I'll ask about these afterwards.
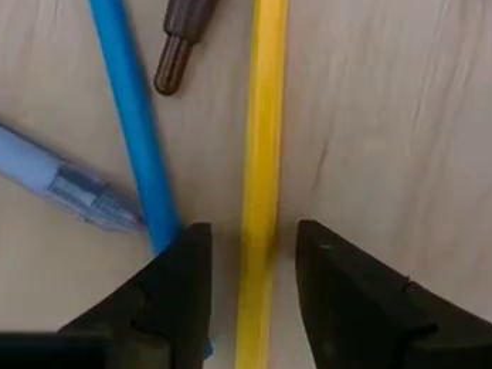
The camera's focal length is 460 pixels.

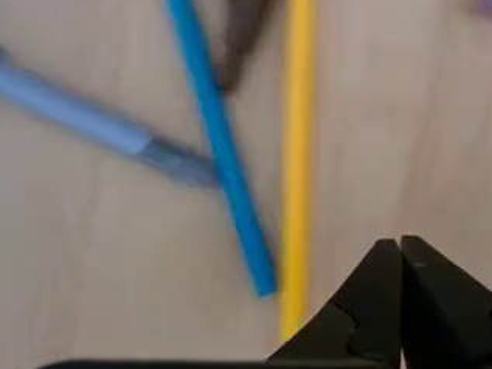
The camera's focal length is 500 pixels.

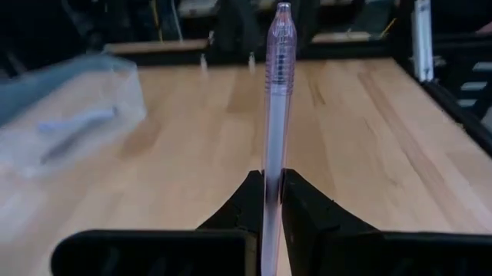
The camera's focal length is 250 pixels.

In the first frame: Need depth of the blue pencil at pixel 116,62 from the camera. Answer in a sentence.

Along the camera's viewing axis, the blue pencil at pixel 116,62 is 10.0 cm out.

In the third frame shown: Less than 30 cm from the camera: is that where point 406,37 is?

no

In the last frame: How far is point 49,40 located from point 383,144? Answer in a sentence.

The distance separating point 49,40 and point 383,144 is roughly 374.9 cm.

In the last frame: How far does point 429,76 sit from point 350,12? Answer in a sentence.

The actual distance between point 350,12 and point 429,76 is close to 27.5 cm.

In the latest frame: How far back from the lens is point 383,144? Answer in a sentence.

The distance between the lens and point 383,144 is 31.7 cm.

